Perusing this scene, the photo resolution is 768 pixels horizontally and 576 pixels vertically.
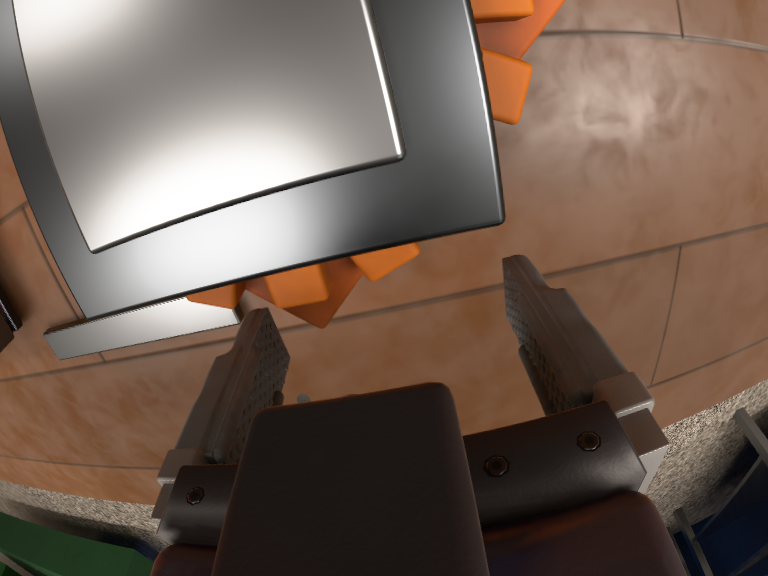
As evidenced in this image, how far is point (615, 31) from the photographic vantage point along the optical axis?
15.3 centimetres

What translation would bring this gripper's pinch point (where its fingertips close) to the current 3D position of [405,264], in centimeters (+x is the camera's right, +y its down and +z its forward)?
(1.0, -2.3, 6.3)

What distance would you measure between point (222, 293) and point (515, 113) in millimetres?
100

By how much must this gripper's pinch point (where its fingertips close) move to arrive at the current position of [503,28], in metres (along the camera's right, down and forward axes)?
(0.031, -0.082, -0.069)

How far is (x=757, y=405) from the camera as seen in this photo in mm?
1737

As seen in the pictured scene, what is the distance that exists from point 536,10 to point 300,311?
0.402 feet

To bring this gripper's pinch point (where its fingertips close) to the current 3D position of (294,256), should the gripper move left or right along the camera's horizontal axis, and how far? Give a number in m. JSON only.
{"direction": "left", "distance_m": 0.020}

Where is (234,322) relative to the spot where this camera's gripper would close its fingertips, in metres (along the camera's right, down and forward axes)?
(-0.093, 0.012, 0.068)

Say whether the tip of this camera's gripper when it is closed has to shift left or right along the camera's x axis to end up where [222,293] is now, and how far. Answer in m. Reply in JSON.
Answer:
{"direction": "left", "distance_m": 0.052}

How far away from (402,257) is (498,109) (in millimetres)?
49

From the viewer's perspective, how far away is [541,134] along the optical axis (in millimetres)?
185

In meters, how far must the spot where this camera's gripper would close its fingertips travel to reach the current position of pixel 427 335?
0.095

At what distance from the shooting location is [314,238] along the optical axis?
0.250 ft

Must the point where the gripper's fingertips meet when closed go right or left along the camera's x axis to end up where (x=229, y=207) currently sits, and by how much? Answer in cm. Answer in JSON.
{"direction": "left", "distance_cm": 3.3}

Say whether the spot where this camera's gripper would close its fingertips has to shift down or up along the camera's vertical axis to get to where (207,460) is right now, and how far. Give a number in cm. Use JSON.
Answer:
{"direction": "down", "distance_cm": 3.7}

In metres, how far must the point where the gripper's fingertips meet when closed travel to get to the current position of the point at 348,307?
0.080

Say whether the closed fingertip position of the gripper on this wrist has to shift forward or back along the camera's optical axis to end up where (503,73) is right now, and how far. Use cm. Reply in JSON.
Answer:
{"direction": "back", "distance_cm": 7.3}

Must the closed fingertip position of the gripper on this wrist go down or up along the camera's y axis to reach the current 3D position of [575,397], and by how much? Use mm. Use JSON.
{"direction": "down", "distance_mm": 17}

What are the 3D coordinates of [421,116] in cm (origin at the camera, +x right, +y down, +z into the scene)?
(0.7, -3.1, 6.5)

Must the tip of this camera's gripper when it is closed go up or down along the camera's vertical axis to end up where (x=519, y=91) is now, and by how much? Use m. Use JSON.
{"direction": "up", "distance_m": 0.060}
